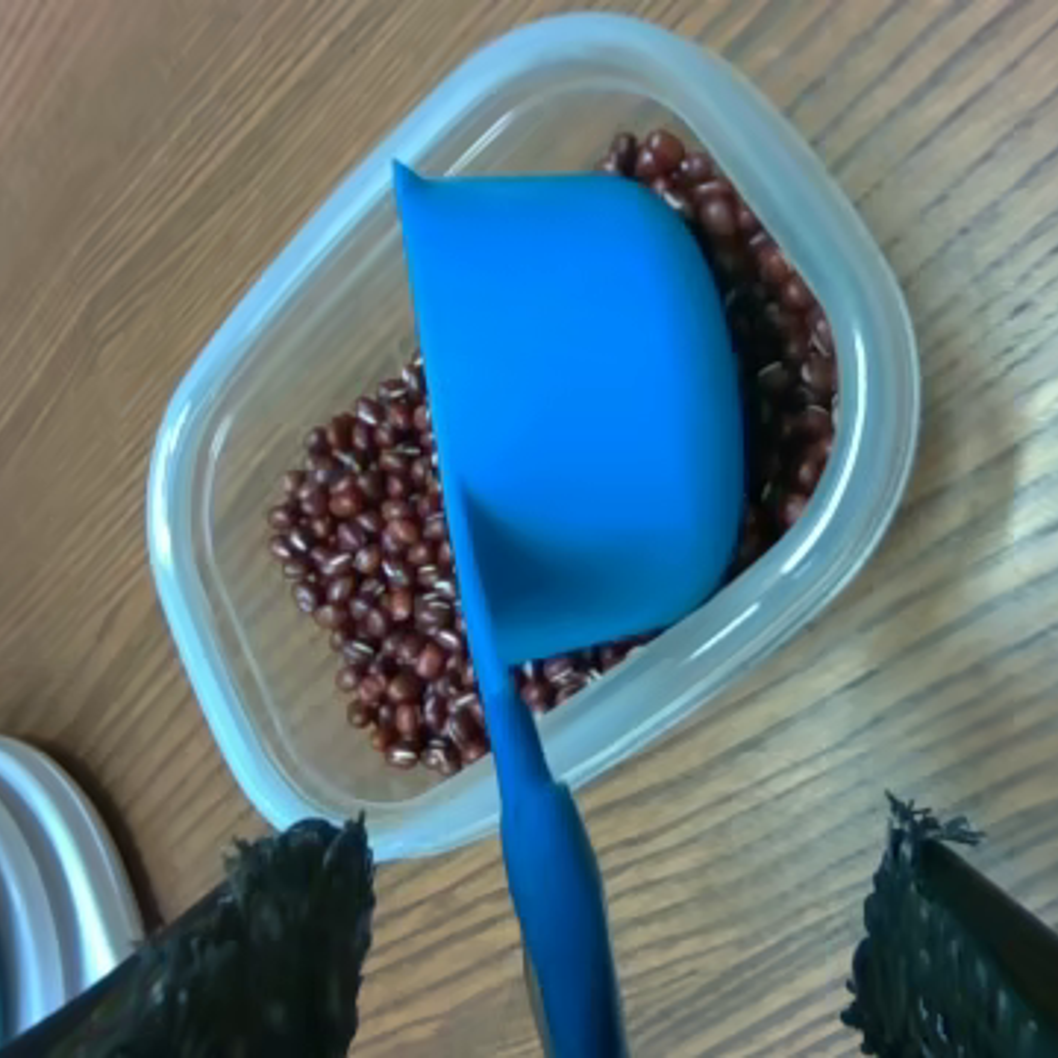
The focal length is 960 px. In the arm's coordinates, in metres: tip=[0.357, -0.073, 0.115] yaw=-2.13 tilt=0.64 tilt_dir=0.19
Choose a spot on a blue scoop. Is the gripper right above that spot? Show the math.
Blue scoop: pixel (568, 307)
Where the gripper would land: (896, 700)
Gap right in the picture ~ -0.029 m
Gap up in the picture ~ 0.068 m
Picture right, in the arm's axes = (cos(yaw), sin(yaw)) = (cos(-2.13), sin(-2.13)) = (-0.531, -0.848)
Picture up, in the arm's axes = (-sin(yaw), cos(yaw)) = (0.848, -0.531)
Move = gap right * picture right + gap up * picture up = -0.029 * (-0.531, -0.848) + 0.068 * (0.848, -0.531) = (0.073, -0.012) m
Goal = tip + move = (0.357, -0.073) + (0.073, -0.012) = (0.430, -0.085) m
Distance to move = sqrt(0.073**2 + (-0.012)**2) = 0.074 m
Lined up (within 0.02 m)? 0.074 >= 0.02, so no
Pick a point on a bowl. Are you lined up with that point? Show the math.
Bowl: pixel (589, 74)
Where the gripper would land: (896, 700)
Gap right in the picture ~ -0.038 m
Gap up in the picture ~ 0.115 m
Picture right, in the arm's axes = (cos(yaw), sin(yaw)) = (cos(-2.13), sin(-2.13)) = (-0.531, -0.848)
Picture up, in the arm's axes = (-sin(yaw), cos(yaw)) = (0.848, -0.531)
Move = gap right * picture right + gap up * picture up = -0.038 * (-0.531, -0.848) + 0.115 * (0.848, -0.531) = (0.118, -0.029) m
Goal = tip + move = (0.357, -0.073) + (0.118, -0.029) = (0.475, -0.102) m
Distance to move = sqrt(0.118**2 + (-0.029)**2) = 0.122 m
Lined up (within 0.02 m)? 0.122 >= 0.02, so no
